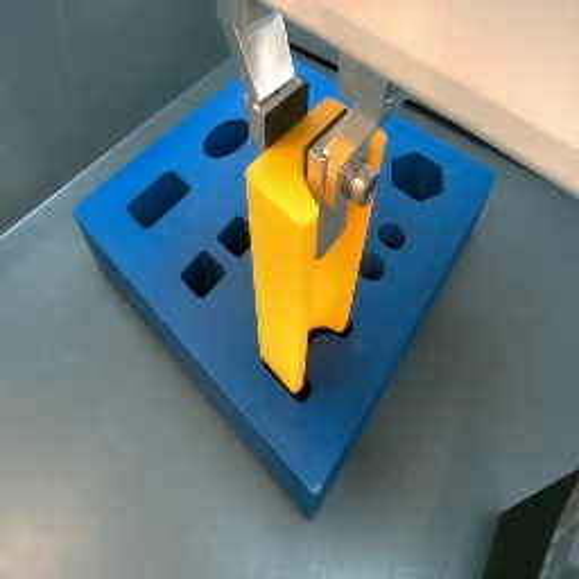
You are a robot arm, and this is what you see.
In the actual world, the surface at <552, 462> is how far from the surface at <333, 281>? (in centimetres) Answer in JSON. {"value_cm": 17.1}
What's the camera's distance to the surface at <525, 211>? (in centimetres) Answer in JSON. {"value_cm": 31.7}
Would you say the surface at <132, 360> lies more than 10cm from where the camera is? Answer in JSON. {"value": true}
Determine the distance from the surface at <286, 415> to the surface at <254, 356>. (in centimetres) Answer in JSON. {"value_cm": 3.2}
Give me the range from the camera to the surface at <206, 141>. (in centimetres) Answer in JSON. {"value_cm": 29.6}
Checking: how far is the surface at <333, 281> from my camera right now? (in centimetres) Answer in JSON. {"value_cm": 17.7}
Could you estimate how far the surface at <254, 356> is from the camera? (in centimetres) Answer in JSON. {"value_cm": 20.0}
